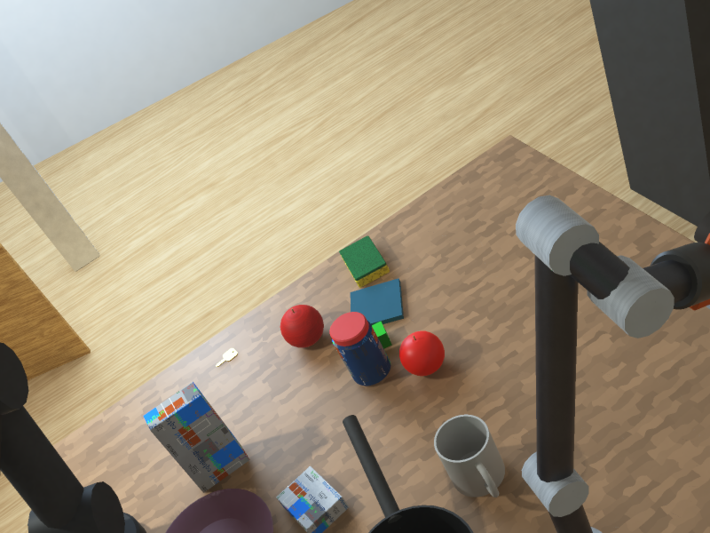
> I need to know: is the box at (196, 437) over 230 cm from the camera? (yes/no)
no
> Estimate the camera's range to the surface at (230, 364).
167 cm
> Need depth of the tile at (379, 302) from the camera.
163 cm
> Is the surface at (572, 515) set back farther from the camera than the mug at (465, 444)? (yes/no)
no
> Which has the larger distance to the camera, the surface at (648, 474) or the surface at (437, 409)?
the surface at (437, 409)
> Order the surface at (584, 474) and the surface at (380, 290) by distance to the camera: which is closest?
the surface at (584, 474)
> How far back from the lens is the surface at (67, 506)?
132 cm
